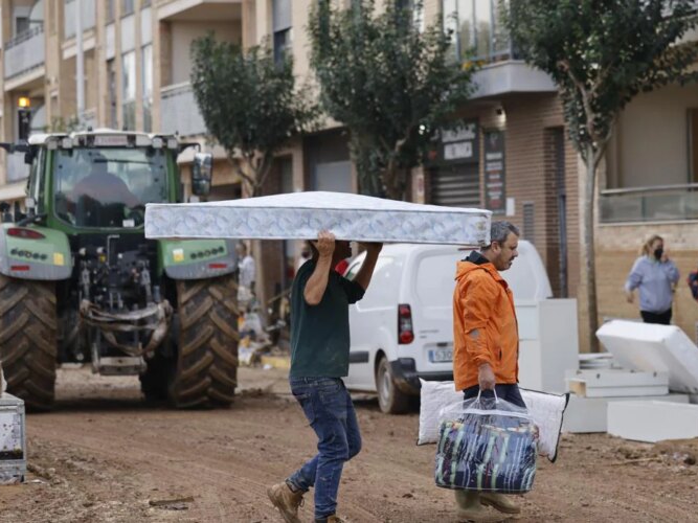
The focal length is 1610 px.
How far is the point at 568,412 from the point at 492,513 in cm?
530

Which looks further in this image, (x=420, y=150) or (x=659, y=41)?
(x=420, y=150)

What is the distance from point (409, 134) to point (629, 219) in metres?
3.71

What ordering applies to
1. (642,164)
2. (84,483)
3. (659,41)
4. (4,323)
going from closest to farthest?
(84,483), (4,323), (659,41), (642,164)

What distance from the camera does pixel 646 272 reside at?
18.2 m

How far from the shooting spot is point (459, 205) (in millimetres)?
27887

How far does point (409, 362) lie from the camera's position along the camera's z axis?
16.6 meters

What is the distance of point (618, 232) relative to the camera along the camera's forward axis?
23.1m

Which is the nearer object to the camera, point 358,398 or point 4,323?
point 4,323

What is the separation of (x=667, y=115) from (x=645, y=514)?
1496 cm

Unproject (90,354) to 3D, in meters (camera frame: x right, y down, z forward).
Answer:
(-2.80, 1.00, 17.39)

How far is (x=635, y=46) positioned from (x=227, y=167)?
1883cm

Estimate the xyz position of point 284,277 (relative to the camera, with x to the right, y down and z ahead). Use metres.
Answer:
(-1.43, 0.36, 35.37)

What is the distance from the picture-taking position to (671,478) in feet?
38.2

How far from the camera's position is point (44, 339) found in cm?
1657

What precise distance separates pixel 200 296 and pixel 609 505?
7589 millimetres

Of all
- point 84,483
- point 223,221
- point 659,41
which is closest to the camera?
point 223,221

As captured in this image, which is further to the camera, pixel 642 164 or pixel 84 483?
pixel 642 164

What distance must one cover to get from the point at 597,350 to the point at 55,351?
25.5ft

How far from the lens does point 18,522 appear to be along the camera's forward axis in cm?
982

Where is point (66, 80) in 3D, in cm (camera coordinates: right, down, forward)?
(-857, -551, 4873)

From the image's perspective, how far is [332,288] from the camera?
9.03 meters

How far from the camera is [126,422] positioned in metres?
16.4
